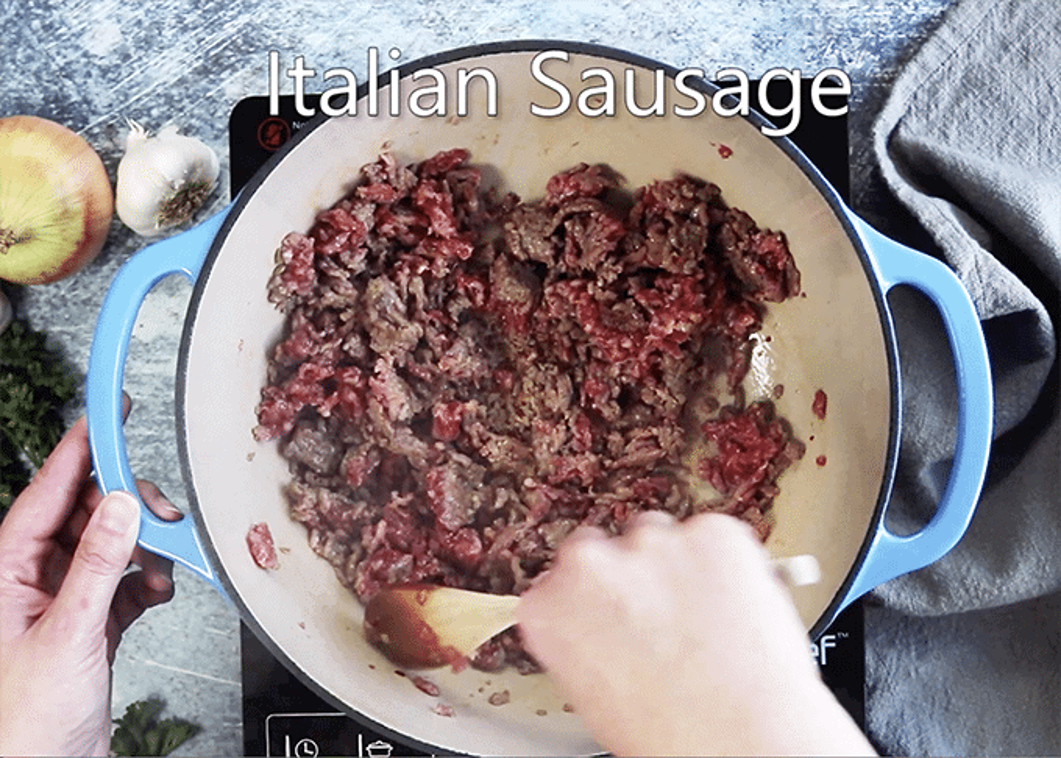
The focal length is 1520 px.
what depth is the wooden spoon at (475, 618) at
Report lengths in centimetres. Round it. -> 65
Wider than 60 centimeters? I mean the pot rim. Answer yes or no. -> No.
